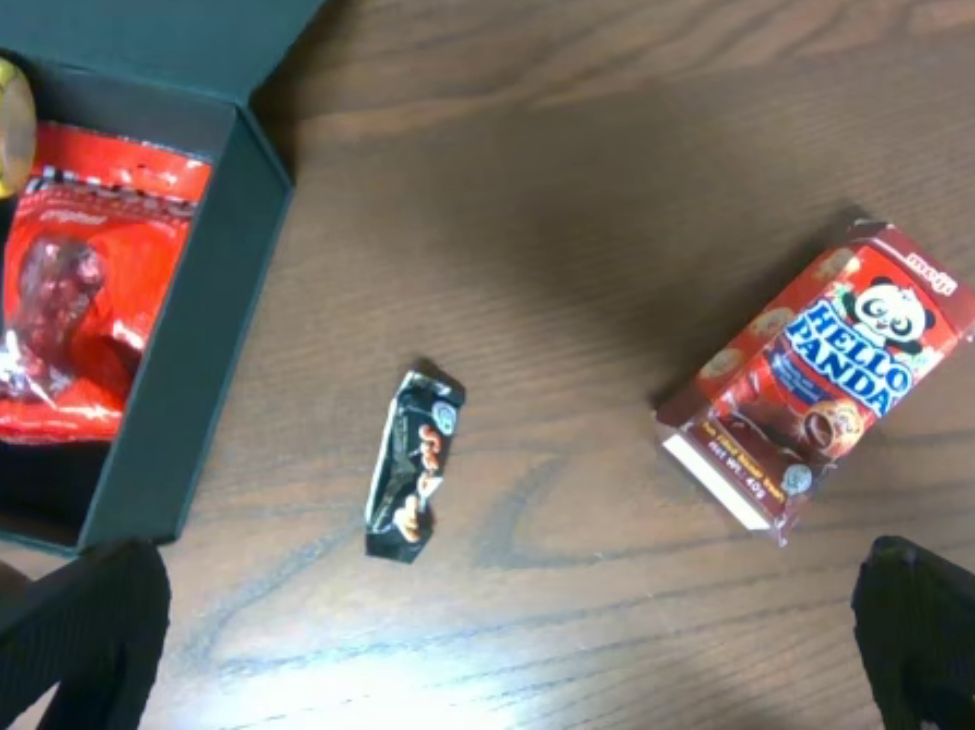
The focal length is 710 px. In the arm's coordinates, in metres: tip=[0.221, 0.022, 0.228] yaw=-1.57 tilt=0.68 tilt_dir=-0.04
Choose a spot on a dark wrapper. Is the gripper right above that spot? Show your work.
Dark wrapper: pixel (419, 432)
Where the gripper would land: (490, 541)
Offset right in the image ≈ -0.033 m
Offset up in the image ≈ 0.047 m
Image right, in the arm's axes = (cos(yaw), sin(yaw)) = (cos(-1.57), sin(-1.57)) = (0.001, -1.000)
Image up, in the arm's axes = (-sin(yaw), cos(yaw)) = (1.000, 0.001)
Move = offset right × image right + offset up × image up = -0.033 × (0.001, -1.000) + 0.047 × (1.000, 0.001) = (0.047, 0.033) m
Goal = tip + move = (0.221, 0.022) + (0.047, 0.033) = (0.268, 0.055) m
Distance to move = √(0.047² + 0.033²) = 0.057 m
Lined up (within 0.02 m)? 0.057 ≥ 0.02, so no
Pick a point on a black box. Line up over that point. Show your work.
Black box: pixel (149, 33)
Where the gripper would land: (490, 541)
Offset right in the image ≈ -0.147 m
Offset up in the image ≈ 0.203 m
Image right, in the arm's axes = (cos(yaw), sin(yaw)) = (cos(-1.57), sin(-1.57)) = (0.001, -1.000)
Image up, in the arm's axes = (-sin(yaw), cos(yaw)) = (1.000, 0.001)
Move = offset right × image right + offset up × image up = -0.147 × (0.001, -1.000) + 0.203 × (1.000, 0.001) = (0.203, 0.147) m
Goal = tip + move = (0.221, 0.022) + (0.203, 0.147) = (0.424, 0.169) m
Distance to move = √(0.203² + 0.147²) = 0.251 m
Lined up already (within 0.02 m)? 0.251 ≥ 0.02, so no
